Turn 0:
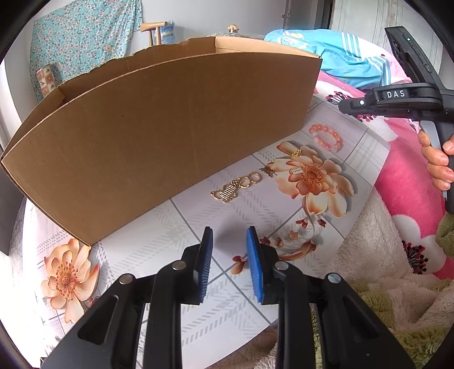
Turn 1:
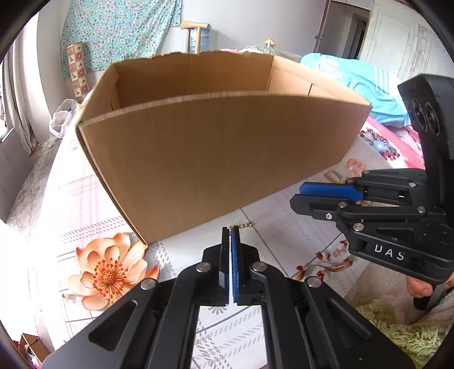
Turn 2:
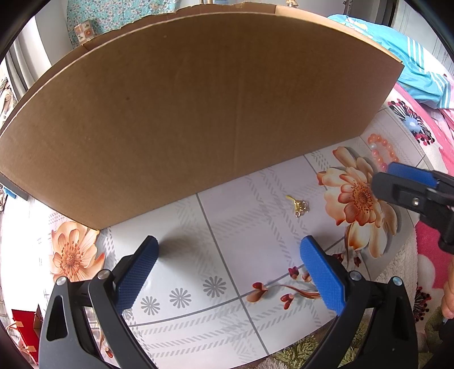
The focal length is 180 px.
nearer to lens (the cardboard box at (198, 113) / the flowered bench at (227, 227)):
The cardboard box
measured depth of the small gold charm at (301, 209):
12.1 centimetres
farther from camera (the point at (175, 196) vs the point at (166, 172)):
The point at (175, 196)
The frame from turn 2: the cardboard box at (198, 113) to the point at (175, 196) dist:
6.8 centimetres
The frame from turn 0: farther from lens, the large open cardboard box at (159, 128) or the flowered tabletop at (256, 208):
The flowered tabletop
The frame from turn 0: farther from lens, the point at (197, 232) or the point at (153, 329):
The point at (197, 232)
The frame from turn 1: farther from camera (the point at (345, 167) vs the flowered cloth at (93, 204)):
The point at (345, 167)
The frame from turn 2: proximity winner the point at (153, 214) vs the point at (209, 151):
The point at (209, 151)
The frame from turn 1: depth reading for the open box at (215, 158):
9.2 centimetres
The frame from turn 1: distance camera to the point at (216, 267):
8.0 centimetres
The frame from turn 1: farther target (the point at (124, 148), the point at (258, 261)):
The point at (258, 261)
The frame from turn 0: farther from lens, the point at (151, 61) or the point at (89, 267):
The point at (151, 61)
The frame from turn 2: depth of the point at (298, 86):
6.5 centimetres
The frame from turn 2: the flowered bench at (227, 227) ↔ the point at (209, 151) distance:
5.4 centimetres
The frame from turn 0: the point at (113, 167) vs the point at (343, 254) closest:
The point at (113, 167)
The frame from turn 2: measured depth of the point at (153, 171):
8.3 centimetres
